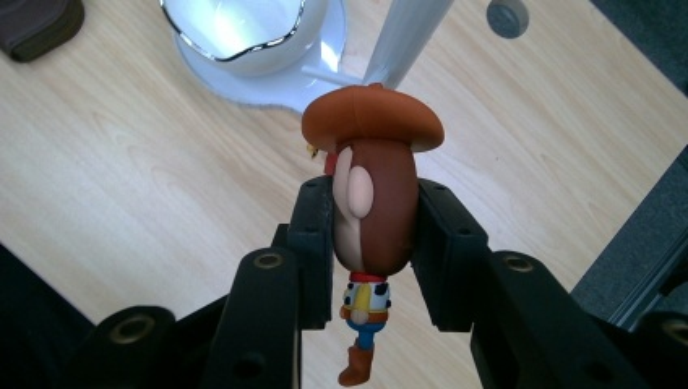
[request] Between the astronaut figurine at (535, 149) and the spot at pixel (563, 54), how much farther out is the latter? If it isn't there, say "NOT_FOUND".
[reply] NOT_FOUND
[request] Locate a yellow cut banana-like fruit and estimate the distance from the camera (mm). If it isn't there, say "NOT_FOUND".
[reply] NOT_FOUND
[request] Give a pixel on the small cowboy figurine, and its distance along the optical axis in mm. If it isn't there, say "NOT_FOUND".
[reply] (374, 205), 85 millimeters
